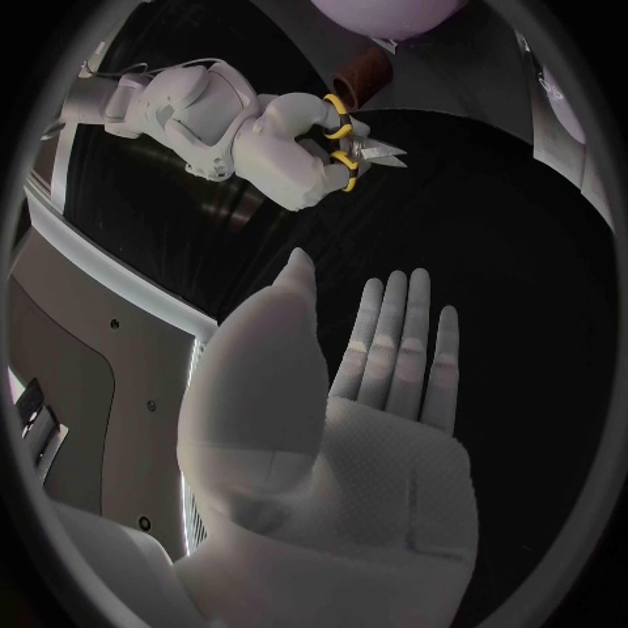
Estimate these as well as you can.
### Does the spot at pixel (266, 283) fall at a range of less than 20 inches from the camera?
No

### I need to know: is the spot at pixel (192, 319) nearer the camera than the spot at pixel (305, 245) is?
No

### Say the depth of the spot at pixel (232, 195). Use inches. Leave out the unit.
40.9

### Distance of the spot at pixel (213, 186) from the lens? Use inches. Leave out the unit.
37.5

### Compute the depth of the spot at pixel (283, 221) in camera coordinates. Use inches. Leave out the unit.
47.1

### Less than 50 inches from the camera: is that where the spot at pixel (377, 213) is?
Yes

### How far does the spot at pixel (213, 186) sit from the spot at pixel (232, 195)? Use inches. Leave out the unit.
5.4

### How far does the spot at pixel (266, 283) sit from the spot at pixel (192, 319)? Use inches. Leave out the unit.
34.7

